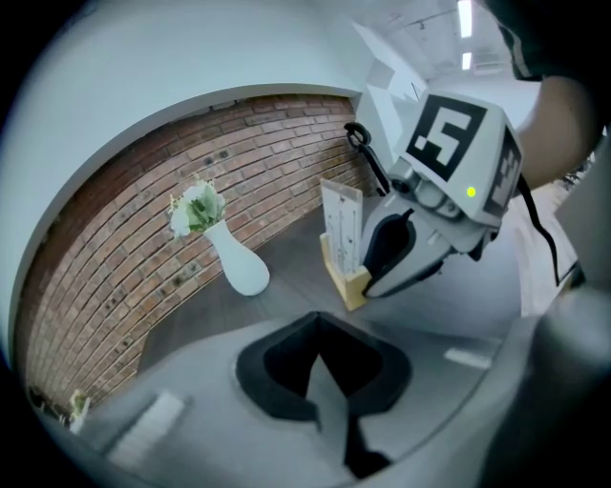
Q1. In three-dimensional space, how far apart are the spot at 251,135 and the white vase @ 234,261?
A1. 0.605 metres

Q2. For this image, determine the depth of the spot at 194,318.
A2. 0.362 metres

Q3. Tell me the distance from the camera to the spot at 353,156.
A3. 0.951 metres

